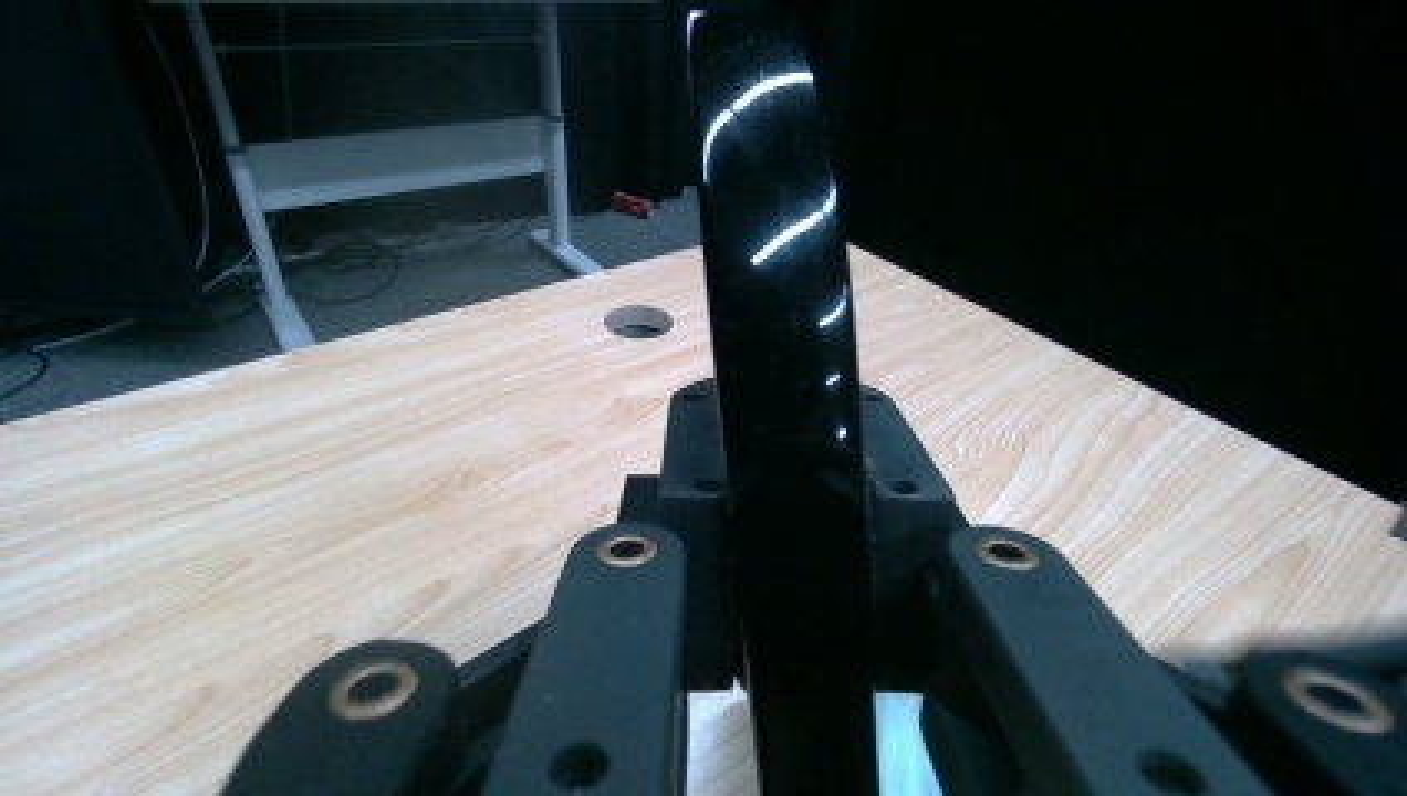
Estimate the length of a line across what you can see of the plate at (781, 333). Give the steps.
Physical size ≈ 1.3 cm
Edge pixels: (721, 411), (856, 398)
Size in pixels = √((856 - 721)² + (411 - 398)²) = 136 px
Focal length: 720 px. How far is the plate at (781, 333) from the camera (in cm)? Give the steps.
Depth = focal length · physical size / size in pixels = 720 · 1.3 / 136 = 6.9 cm
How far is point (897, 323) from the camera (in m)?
0.56
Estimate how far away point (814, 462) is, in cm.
7.0
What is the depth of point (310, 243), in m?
1.90
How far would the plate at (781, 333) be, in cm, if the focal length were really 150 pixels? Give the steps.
Depth = focal length · physical size / size in pixels = 150 · 1.3 / 136 = 1.4 cm
